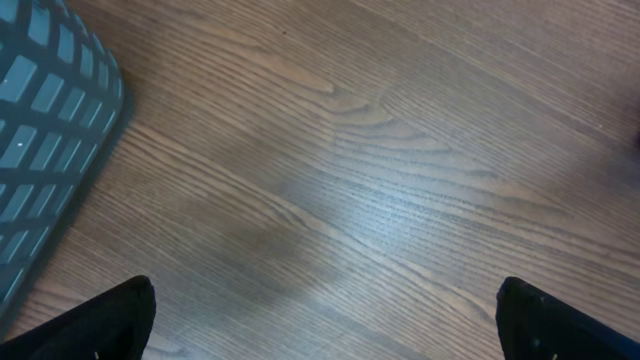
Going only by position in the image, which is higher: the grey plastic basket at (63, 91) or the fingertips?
The grey plastic basket at (63, 91) is higher in the image.

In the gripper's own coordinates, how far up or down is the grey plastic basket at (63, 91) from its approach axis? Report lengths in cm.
For the arm to point straight at the grey plastic basket at (63, 91), its up/down shift in the tool frame is 3.5 cm up.

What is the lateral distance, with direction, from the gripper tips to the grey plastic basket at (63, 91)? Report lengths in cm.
15.7 cm left to line up with the grey plastic basket at (63, 91).

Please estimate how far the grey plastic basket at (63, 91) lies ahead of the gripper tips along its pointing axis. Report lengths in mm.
About 128 mm, forward only.

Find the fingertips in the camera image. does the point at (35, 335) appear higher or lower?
In the camera image, the point at (35, 335) appears lower than the fingertips.

